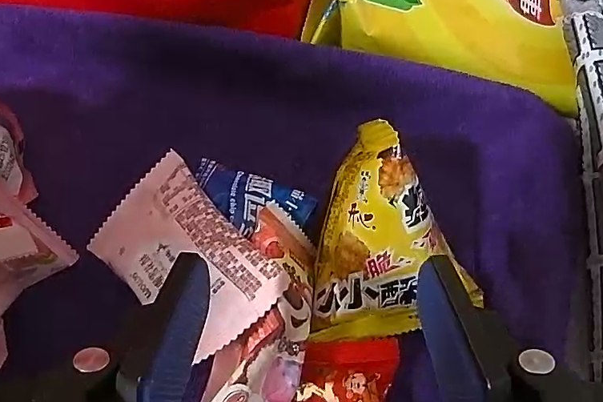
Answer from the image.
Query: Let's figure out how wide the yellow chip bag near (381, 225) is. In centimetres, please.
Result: I'd put it at 4.3 cm.
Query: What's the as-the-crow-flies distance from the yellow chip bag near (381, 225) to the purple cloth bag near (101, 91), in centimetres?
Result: Roughly 15.8 cm in a straight line.
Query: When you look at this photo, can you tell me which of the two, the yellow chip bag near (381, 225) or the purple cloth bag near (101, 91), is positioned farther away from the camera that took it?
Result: The purple cloth bag is further away.
